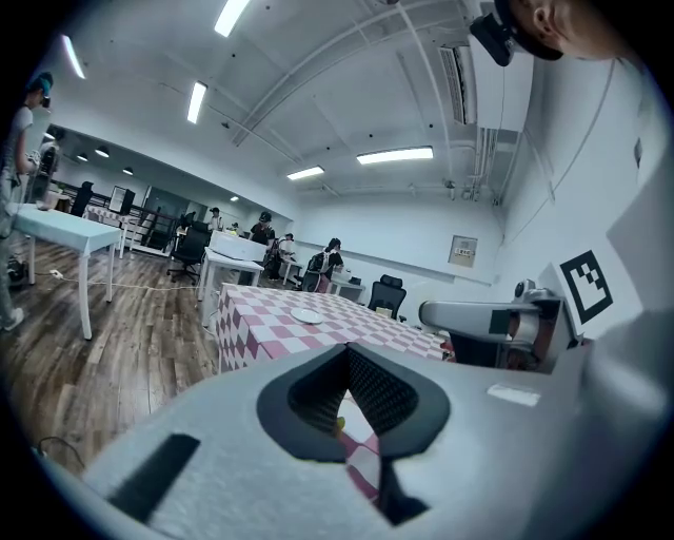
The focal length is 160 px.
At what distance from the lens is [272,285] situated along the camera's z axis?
13.354 feet

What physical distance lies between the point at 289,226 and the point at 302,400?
601.1 centimetres

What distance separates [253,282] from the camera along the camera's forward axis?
168.4 centimetres

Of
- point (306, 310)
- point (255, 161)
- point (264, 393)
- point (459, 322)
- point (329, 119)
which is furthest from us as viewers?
point (255, 161)

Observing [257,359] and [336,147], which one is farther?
[336,147]

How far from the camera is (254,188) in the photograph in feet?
12.971

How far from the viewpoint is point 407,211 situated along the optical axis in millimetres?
3226

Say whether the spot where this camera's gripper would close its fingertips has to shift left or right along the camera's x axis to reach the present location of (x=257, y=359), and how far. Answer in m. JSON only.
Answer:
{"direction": "left", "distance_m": 0.259}

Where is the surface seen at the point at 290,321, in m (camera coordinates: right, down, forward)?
(-0.210, 0.218, 0.611)

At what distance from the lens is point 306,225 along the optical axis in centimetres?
504.7

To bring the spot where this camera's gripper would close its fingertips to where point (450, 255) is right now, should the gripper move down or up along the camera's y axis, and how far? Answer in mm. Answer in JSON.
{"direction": "up", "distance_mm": 270}

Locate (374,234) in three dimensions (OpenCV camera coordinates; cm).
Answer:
(75.1, -76.1, 360.5)

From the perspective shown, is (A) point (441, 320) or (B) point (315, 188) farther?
(B) point (315, 188)

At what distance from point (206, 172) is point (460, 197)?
5.796 m

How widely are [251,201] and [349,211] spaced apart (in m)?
2.940

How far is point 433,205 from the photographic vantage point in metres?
2.917

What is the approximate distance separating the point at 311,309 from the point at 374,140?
3.074m

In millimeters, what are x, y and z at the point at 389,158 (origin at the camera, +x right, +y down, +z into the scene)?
(712, -1644, 2084)

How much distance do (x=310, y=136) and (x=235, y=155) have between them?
223.6cm

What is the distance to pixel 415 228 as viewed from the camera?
307.3 cm

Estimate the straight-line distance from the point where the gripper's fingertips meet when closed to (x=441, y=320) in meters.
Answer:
0.086

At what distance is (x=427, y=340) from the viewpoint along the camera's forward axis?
0.822 m

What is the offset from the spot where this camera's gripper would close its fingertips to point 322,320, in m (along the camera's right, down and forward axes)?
(-0.096, 0.190, 0.600)

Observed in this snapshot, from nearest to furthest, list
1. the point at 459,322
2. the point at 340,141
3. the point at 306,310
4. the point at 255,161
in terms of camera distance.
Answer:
the point at 459,322, the point at 306,310, the point at 340,141, the point at 255,161

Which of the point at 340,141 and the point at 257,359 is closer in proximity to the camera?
the point at 257,359

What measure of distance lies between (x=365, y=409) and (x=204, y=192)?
616.5cm

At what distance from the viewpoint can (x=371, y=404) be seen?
0.079 metres
